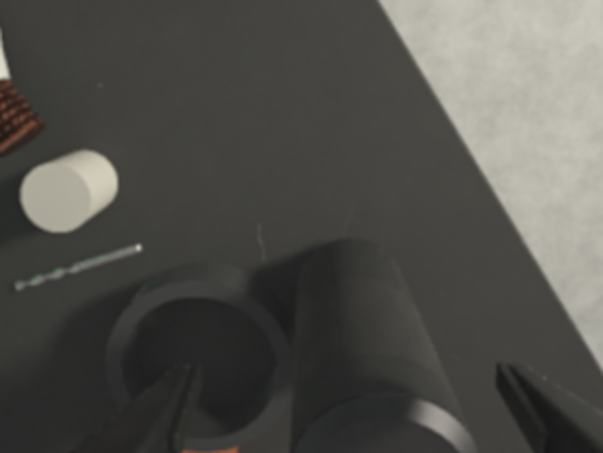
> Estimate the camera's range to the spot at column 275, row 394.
27.3 centimetres
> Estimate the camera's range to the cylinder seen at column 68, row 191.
23.3 centimetres
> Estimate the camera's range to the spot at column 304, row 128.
25.6 centimetres
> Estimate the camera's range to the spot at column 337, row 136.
25.7 centimetres
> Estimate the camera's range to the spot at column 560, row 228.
126.0 centimetres
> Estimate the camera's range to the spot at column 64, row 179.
23.2 centimetres
